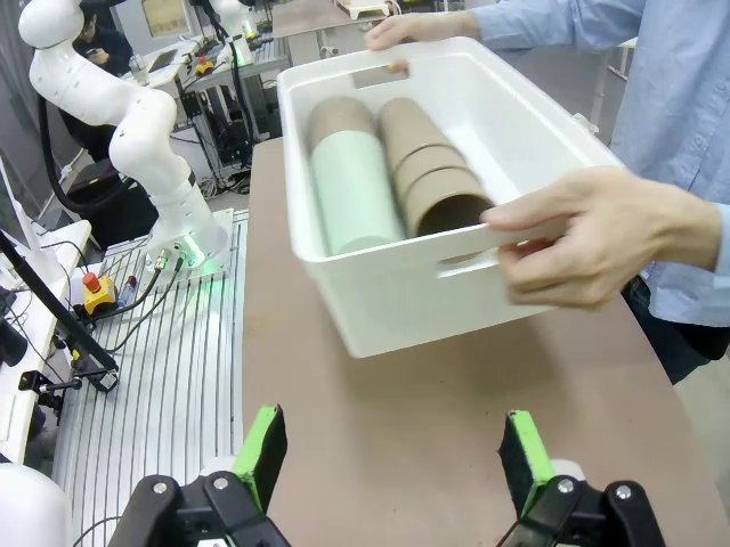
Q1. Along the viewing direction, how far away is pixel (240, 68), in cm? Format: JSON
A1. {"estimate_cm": 202.7}

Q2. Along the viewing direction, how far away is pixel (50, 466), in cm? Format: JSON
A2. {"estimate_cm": 63.4}

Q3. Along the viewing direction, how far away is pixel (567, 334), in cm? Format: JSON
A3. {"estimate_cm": 54.0}

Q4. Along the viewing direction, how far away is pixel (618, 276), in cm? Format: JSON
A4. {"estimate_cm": 22.0}

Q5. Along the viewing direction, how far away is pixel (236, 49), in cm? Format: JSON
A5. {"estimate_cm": 200.2}

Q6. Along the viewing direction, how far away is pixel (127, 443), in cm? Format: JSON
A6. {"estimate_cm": 64.5}

